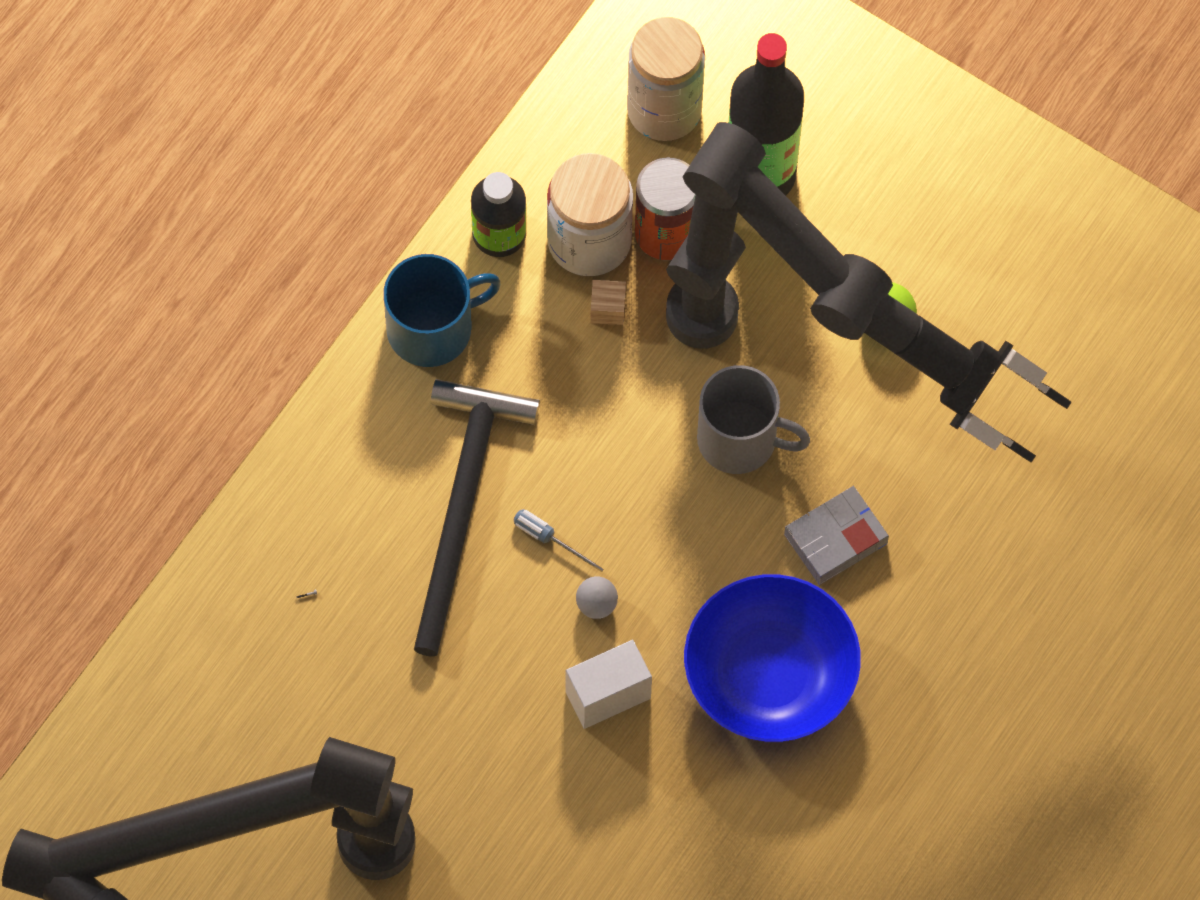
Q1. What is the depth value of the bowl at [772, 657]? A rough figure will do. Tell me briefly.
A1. About 4.9 meters from the camera.

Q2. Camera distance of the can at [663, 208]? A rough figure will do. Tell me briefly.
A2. It's about 5.0 meters away.

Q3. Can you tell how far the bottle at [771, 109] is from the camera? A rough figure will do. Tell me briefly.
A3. That's 4.9 meters.

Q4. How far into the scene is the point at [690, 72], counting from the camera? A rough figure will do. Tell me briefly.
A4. Its depth is about 5.0 meters.

